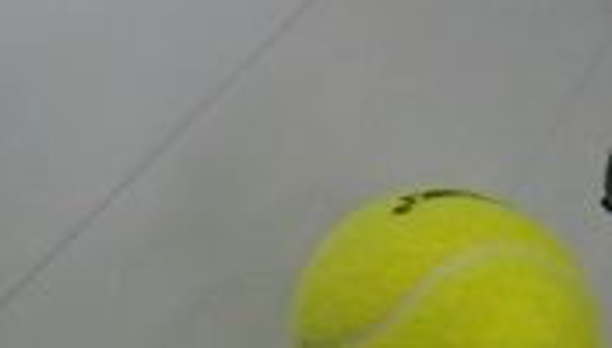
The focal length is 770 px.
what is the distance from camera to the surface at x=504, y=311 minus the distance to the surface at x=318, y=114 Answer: -9.6 cm
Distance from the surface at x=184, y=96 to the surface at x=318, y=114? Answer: 4.3 cm
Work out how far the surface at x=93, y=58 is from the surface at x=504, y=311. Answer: 15.5 cm
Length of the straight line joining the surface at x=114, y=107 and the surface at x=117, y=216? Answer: 3.9 cm
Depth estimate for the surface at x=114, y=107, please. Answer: 23.5 cm
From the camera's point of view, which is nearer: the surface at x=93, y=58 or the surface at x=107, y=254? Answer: the surface at x=107, y=254
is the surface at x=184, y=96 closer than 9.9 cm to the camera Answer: no
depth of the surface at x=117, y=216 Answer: 21.6 cm
